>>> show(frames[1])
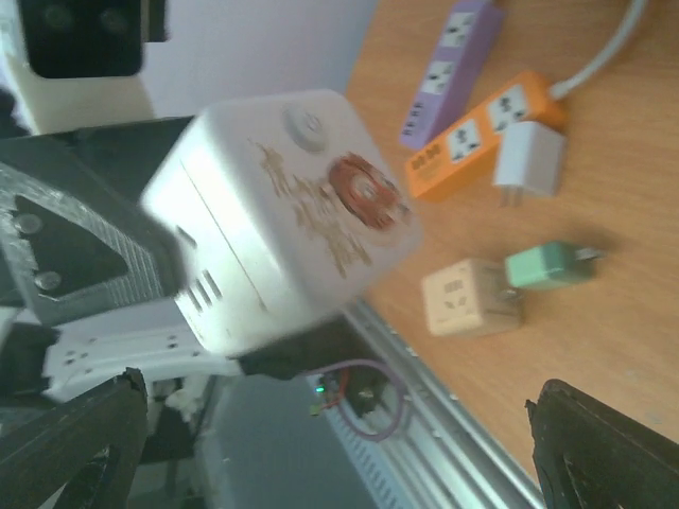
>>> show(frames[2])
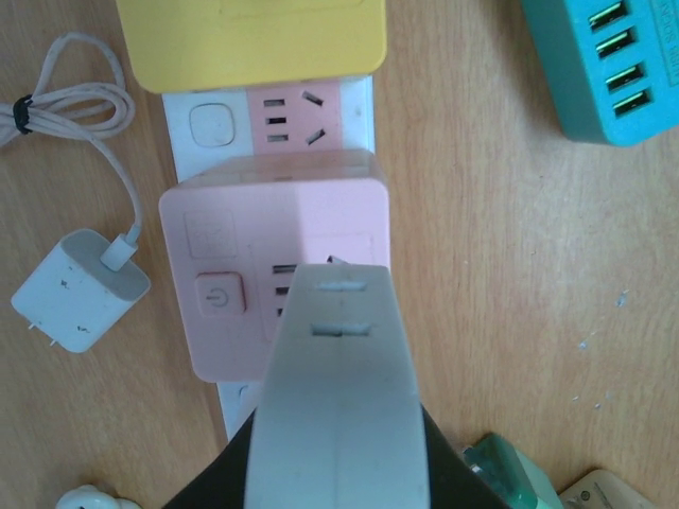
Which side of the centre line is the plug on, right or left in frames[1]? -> right
